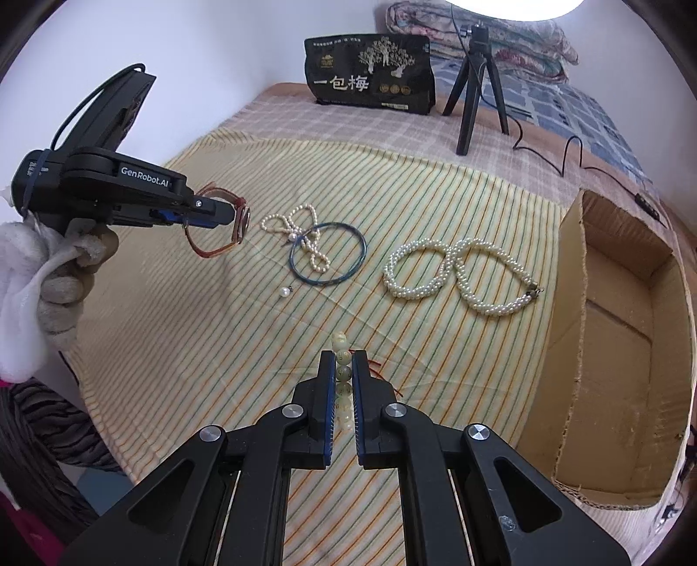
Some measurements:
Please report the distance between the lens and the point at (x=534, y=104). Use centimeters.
The point at (x=534, y=104) sits about 45.0 cm away.
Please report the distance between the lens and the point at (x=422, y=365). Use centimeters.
The point at (x=422, y=365) sits about 17.9 cm away.
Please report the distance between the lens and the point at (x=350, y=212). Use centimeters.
The point at (x=350, y=212) sits about 26.2 cm away.
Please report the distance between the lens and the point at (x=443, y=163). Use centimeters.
The point at (x=443, y=163) sits about 28.2 cm away.
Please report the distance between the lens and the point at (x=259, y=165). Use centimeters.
The point at (x=259, y=165) sits about 33.3 cm away.
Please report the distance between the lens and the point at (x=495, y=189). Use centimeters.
The point at (x=495, y=189) sits about 25.3 cm away.
